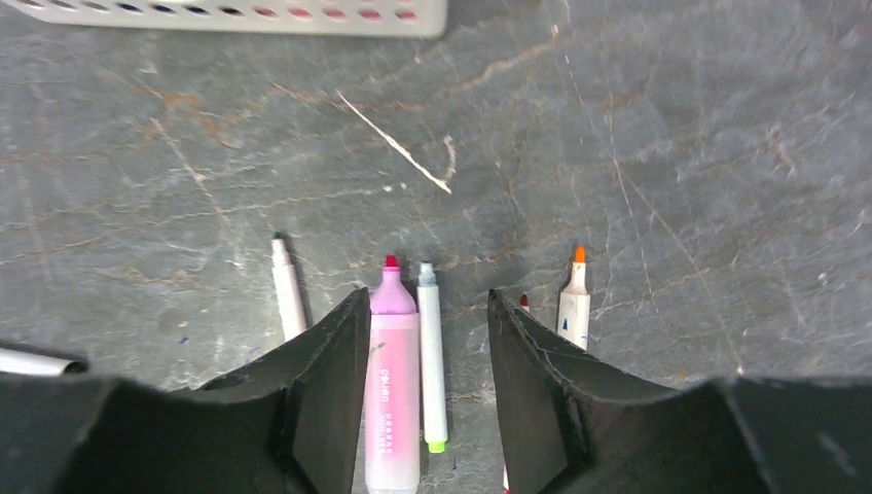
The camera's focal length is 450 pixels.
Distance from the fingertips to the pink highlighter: 0.05m.
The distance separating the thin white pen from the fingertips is 0.05m.
